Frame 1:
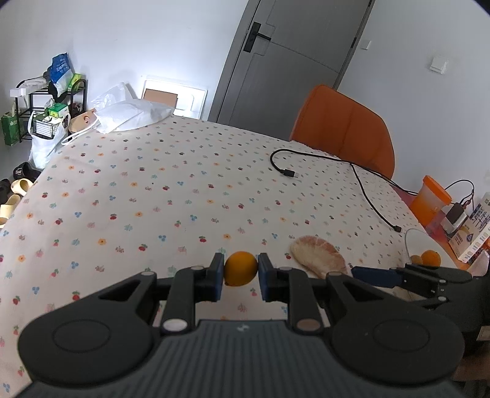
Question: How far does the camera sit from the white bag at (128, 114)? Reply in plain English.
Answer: By my estimate, the white bag at (128, 114) is 30.0cm from the camera.

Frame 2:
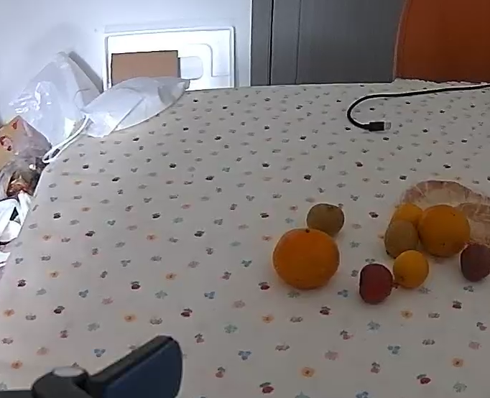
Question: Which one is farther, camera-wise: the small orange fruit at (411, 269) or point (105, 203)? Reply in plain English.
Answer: Of the small orange fruit at (411, 269) and point (105, 203), the one farther from the camera is point (105, 203).

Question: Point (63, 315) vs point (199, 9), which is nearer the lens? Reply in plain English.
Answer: Of the two, point (63, 315) and point (199, 9), the one nearest the camera is point (63, 315).

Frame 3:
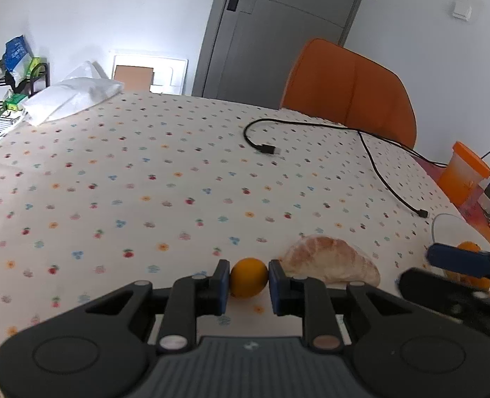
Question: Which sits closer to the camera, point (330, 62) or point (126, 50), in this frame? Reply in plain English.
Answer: Between point (330, 62) and point (126, 50), the one that comes first in depth is point (330, 62).

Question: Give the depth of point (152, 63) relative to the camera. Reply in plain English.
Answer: The camera sees point (152, 63) at a depth of 133.4cm.

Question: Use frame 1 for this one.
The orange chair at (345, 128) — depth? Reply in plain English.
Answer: The depth of the orange chair at (345, 128) is 73.1cm.

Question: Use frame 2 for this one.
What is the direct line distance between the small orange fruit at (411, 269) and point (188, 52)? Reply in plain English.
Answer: The distance separating the small orange fruit at (411, 269) and point (188, 52) is roughly 163.3cm.

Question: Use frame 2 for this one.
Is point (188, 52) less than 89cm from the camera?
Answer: no

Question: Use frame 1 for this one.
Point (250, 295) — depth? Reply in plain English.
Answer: In camera coordinates, point (250, 295) has a depth of 17.9cm.

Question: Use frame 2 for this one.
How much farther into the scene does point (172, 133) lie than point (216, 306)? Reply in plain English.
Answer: From the camera, point (172, 133) is more distant than point (216, 306) by 23.4cm.

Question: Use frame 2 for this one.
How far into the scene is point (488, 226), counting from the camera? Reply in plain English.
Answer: Measured from the camera, point (488, 226) is 38.0cm away.

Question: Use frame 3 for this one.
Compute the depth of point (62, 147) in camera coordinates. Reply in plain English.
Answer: Relative to the camera, point (62, 147) sits at a depth of 22.6cm.

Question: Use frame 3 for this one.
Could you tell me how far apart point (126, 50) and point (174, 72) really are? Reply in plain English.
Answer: As the crow flies, point (126, 50) to point (174, 72) is 34.4cm.

